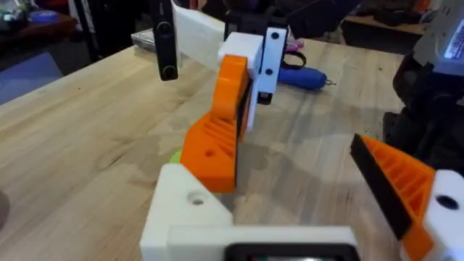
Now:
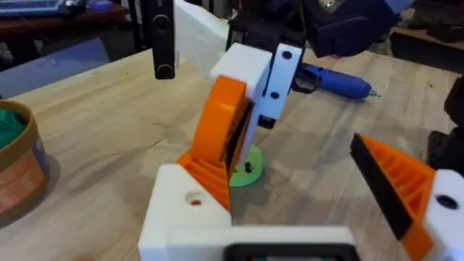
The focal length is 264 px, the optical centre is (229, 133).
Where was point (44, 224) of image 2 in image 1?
out of view
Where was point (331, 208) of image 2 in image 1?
[300, 201]
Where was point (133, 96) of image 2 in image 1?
[87, 112]
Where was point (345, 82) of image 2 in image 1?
[301, 74]
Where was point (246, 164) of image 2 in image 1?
hidden
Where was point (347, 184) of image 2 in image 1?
[313, 175]
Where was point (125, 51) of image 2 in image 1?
[80, 63]
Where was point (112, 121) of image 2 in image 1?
[66, 142]
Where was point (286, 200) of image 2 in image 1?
[255, 200]
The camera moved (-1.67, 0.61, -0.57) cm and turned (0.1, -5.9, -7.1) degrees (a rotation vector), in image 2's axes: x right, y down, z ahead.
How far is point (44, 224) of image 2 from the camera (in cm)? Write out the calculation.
Match in image 1: out of view, so can't triangulate
Depth by eye ≈ 31.1 cm
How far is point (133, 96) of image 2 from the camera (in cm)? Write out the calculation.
Match in image 1: (87, 112)
Lens distortion: small
With the camera's turn undone = (87, 112) rotated by (-0.1, 5.9, 7.1) degrees = (124, 99)
Shift in x = 124 - 133 = -9 px, too small to triangulate
Depth by eye ≈ 55.2 cm
